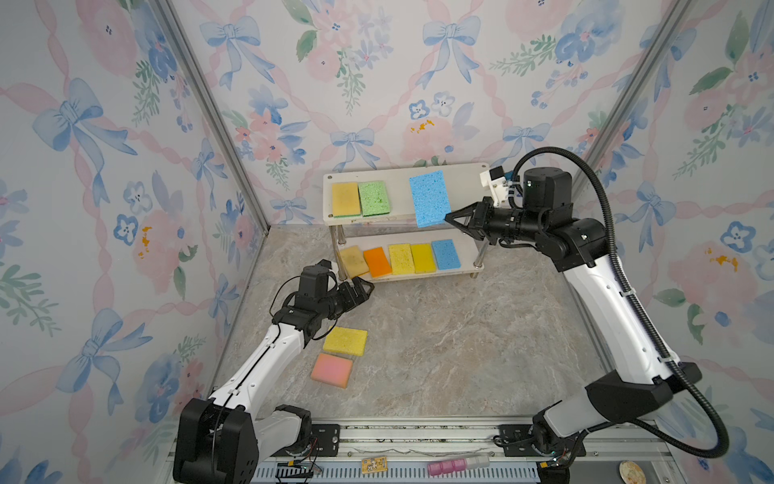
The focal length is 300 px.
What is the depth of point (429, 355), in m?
0.90
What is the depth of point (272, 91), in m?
0.87
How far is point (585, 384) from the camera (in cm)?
84.6
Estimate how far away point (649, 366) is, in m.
0.40
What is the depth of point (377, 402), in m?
0.82
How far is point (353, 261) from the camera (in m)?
1.01
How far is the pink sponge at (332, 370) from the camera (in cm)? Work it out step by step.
Edges: (314, 365), (350, 374)
True size ≈ 11.2 cm
Apparent size = √((350 - 314)² + (374 - 365)²) = 37 px
Distance from the camera = focal length × true size / apparent size = 300 × 11.2 / 37 = 90.8 cm
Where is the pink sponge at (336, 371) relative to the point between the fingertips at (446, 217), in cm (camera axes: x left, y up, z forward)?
27.5, -40.9, 21.4
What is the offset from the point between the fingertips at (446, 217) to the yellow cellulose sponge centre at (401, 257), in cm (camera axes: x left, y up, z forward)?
8.3, -8.7, 38.5
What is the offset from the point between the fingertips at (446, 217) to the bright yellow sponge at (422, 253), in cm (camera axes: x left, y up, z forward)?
1.0, -7.0, 40.5
